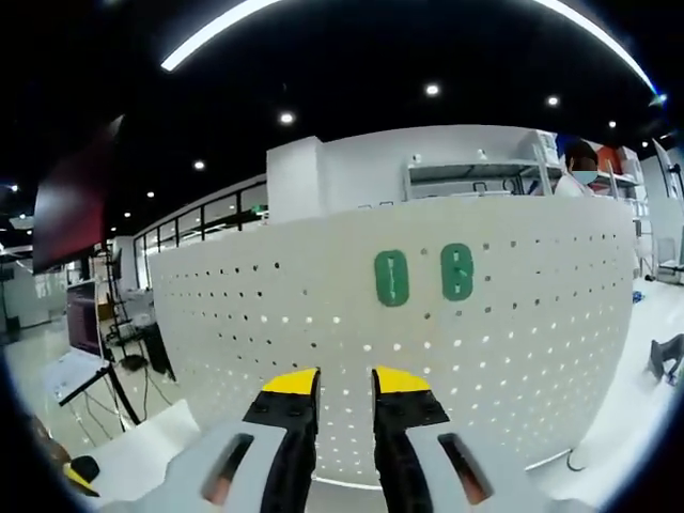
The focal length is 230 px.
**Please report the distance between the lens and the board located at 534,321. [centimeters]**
14.1cm

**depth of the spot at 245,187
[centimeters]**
357.0cm

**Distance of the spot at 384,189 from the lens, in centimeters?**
250.8cm

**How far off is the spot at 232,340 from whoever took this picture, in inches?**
9.1in

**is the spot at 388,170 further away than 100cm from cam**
Yep

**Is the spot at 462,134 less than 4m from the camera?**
Yep

